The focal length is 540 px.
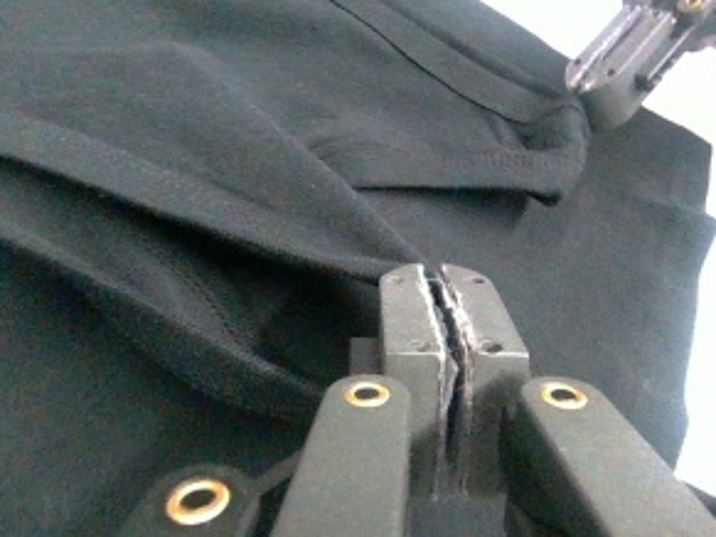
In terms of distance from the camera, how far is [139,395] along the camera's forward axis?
112 mm

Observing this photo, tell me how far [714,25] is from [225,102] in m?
0.168

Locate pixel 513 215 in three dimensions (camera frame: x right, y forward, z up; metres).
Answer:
(0.060, 0.204, 0.020)

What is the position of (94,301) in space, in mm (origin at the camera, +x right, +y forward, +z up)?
(-54, 113, -7)

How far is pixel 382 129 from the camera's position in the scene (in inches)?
8.13

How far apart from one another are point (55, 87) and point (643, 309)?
0.215m

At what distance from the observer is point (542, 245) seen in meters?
0.200

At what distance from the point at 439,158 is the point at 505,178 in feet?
0.085

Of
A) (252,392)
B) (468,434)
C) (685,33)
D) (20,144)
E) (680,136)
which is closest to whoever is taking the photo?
(468,434)

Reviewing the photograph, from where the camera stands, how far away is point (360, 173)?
189mm

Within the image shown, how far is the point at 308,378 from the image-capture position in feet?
0.439

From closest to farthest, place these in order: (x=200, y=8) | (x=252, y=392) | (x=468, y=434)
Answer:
(x=468, y=434) → (x=252, y=392) → (x=200, y=8)

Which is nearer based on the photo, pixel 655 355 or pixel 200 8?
pixel 655 355

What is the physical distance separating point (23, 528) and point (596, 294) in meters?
0.183

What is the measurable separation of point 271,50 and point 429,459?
0.602 feet

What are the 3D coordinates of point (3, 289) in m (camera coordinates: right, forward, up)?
(-0.075, 0.117, -0.004)

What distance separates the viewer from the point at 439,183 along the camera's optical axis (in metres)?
0.193

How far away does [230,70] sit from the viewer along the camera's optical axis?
8.06 inches

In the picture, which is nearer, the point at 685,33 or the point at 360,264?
the point at 360,264

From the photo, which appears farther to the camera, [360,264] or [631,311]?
[631,311]

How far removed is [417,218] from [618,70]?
8.6 cm

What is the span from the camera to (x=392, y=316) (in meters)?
0.091

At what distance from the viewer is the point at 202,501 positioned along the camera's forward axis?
5.8 centimetres
